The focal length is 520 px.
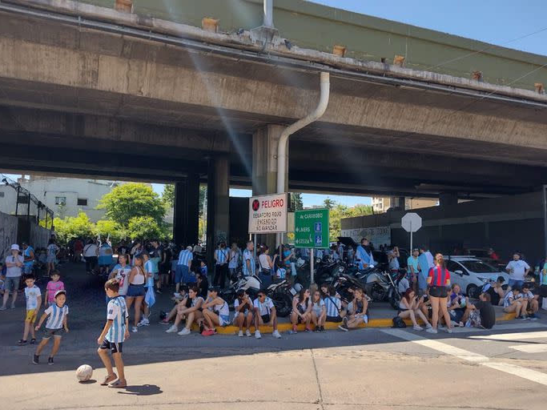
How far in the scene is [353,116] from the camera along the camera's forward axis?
1659 centimetres

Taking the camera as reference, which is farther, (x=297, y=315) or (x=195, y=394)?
(x=297, y=315)

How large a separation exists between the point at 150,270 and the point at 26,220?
1629 cm

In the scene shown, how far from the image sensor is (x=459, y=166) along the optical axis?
27138 mm

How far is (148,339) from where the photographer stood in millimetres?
10028

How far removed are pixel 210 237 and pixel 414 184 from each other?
16.6m

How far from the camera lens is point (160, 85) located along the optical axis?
14104mm

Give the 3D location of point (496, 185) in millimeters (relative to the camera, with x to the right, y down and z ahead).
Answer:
(15308, -1344, 35622)

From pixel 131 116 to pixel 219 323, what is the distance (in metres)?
8.39

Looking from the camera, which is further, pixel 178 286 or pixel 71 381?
pixel 178 286

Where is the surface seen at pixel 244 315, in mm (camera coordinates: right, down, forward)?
(-585, 2254, 10607)

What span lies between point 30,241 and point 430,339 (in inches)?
868

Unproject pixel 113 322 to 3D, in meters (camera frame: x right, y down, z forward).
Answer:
(-2.02, 1.48, 6.59)

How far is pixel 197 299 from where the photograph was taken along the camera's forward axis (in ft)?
35.1

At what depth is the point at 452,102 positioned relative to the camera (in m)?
17.0

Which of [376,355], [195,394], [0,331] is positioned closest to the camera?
[195,394]

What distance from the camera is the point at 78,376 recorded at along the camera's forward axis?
22.6 feet

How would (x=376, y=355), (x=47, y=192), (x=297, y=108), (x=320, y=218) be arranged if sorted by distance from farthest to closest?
(x=47, y=192)
(x=297, y=108)
(x=320, y=218)
(x=376, y=355)

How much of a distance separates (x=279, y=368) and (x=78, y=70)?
9.30 m

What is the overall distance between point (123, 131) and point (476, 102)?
506 inches

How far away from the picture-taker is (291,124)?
16.8 meters

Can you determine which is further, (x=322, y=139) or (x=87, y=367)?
(x=322, y=139)

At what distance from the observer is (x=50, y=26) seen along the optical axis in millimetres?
12146
